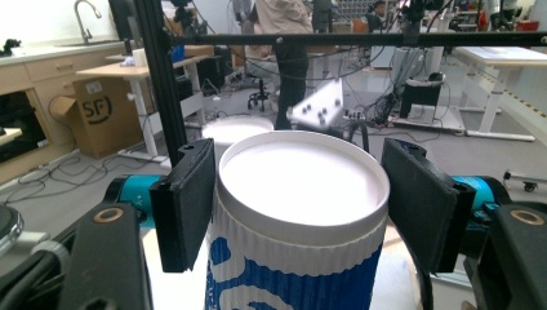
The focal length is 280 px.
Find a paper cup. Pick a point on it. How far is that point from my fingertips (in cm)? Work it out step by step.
Where the fingertips would meet: at (297, 173), depth ≈ 11.4 cm
Paper cup: at (294, 234), depth ≈ 7.5 cm
Forward = object depth - fingertip depth = 7.5 - 11.4 = -3.9 cm
Right of the fingertips ≈ -0.4 cm
Down from the fingertips ≈ 1.4 cm
Straight-line distance = √(forward² + right² + down²) = √((-3.9)² + (-0.4)² + 1.4²) = 4.2 cm
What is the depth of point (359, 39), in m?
0.944
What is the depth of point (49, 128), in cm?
228.5
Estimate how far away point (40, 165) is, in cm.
227.7
